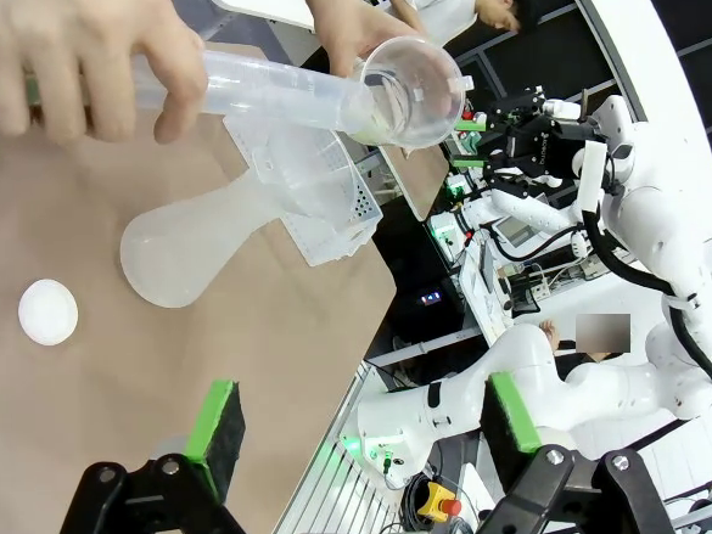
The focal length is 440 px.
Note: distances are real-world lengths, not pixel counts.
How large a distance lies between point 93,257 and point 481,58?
14.206ft

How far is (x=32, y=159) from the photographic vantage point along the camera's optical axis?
326 millimetres

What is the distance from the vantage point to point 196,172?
53.3 centimetres

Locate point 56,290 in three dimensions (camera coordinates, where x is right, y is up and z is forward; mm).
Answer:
(-250, -19, 309)

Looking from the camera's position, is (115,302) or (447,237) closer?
(115,302)

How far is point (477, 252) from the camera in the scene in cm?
224.1

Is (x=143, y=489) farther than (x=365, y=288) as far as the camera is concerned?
No

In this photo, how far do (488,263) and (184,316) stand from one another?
2154 millimetres

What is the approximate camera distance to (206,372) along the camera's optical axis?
1.415 feet

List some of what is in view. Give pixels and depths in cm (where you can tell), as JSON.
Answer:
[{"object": "cylinder", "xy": [256, 86]}, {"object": "beaker", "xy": [409, 86]}, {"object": "flask", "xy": [178, 252], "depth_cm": 45.9}]

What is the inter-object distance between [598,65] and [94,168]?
4.451 metres

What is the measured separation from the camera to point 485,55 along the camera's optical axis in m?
3.856

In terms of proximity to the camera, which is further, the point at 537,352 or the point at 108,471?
the point at 537,352

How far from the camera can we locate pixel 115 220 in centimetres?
39.8

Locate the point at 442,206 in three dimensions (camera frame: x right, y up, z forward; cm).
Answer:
(42.6, 30.1, 213.7)

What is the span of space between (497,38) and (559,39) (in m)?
0.620

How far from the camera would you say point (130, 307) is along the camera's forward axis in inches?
15.01

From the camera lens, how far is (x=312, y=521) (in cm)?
63.7
